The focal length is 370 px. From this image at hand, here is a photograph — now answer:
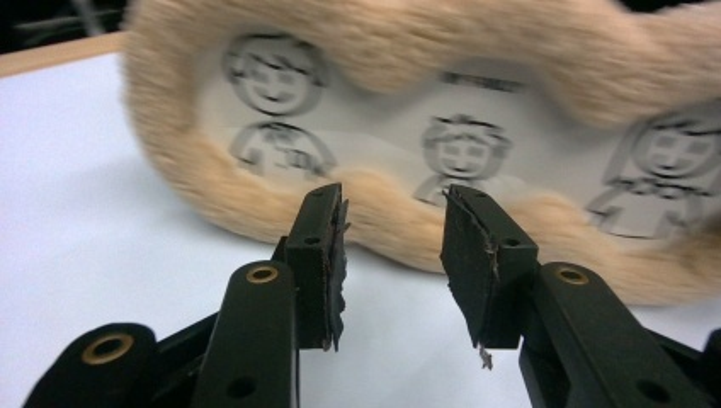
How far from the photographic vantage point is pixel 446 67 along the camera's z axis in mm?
140

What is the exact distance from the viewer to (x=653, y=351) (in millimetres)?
54

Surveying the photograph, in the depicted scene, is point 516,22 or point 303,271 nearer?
point 303,271

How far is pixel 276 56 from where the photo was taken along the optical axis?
0.15 m

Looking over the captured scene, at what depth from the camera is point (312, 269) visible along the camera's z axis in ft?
0.25

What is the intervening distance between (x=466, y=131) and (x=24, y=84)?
0.34 metres

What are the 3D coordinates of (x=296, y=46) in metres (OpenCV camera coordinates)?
(-0.026, -0.064, 0.148)

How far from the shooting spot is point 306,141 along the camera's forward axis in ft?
0.57

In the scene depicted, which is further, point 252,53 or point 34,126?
point 34,126

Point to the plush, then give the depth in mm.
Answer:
[442,102], 151 mm

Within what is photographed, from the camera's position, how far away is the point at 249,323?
6.0 cm

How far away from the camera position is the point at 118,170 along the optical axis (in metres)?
0.23

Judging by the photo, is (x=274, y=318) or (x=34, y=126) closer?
(x=274, y=318)

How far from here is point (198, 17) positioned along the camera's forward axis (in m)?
0.14

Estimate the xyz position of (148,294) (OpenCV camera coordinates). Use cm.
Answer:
(-10.0, 4.3, 17.3)

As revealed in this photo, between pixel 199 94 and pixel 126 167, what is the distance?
3.84 inches

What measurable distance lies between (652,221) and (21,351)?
27.0 centimetres

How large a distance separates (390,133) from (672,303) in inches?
5.98
